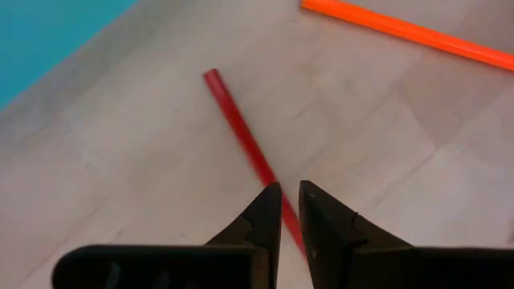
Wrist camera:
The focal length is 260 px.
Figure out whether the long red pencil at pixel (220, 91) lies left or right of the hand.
left

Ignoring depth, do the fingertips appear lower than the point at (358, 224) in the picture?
no

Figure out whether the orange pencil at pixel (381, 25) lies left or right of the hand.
right

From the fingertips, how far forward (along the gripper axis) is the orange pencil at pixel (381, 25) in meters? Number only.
0.046

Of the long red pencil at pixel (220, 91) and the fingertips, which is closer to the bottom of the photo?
the fingertips

